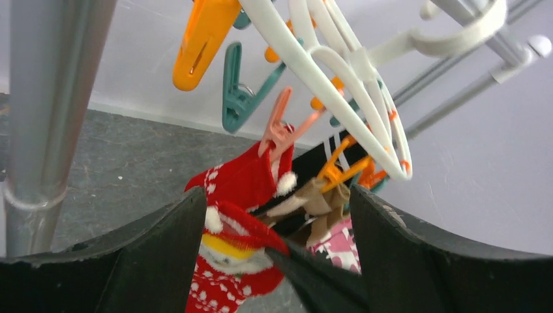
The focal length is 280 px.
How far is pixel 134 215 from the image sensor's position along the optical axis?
0.506 m

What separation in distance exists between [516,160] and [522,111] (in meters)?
0.110

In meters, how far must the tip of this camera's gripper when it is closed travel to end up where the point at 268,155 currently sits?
0.075

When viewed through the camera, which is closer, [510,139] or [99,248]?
[99,248]

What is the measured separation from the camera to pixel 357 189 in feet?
0.448

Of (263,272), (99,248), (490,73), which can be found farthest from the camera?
(490,73)

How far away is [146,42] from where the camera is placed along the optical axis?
1.654 ft

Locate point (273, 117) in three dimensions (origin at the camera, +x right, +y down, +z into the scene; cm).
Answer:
(-0.5, -2.9, 20.6)

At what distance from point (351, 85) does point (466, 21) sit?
78 mm

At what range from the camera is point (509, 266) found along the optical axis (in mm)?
46

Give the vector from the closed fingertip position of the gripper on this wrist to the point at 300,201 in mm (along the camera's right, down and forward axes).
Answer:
(21, 26, 133)

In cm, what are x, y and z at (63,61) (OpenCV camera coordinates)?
(-6.2, -2.7, 8.0)

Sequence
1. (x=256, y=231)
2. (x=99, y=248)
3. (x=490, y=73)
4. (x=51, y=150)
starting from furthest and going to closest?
(x=490, y=73) → (x=256, y=231) → (x=51, y=150) → (x=99, y=248)

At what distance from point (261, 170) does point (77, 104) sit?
14.4 centimetres

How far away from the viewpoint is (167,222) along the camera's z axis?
9.8cm

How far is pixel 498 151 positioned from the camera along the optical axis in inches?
25.01

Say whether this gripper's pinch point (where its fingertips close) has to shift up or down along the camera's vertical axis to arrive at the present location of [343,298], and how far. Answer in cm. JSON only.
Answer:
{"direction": "down", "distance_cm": 5.8}

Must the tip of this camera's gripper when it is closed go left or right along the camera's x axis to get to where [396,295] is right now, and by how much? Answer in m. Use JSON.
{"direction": "right", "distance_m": 0.039}

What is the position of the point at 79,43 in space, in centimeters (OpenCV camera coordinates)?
(-5.6, -3.2, 7.7)

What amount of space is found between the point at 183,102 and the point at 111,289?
63.2 centimetres

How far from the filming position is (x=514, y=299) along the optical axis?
4.9cm

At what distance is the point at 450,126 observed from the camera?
72.0 centimetres

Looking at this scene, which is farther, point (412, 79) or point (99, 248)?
point (412, 79)

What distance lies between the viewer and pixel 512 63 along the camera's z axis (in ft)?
1.149

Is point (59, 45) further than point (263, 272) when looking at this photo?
No

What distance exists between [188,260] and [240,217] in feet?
0.251

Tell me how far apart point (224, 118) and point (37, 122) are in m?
0.096
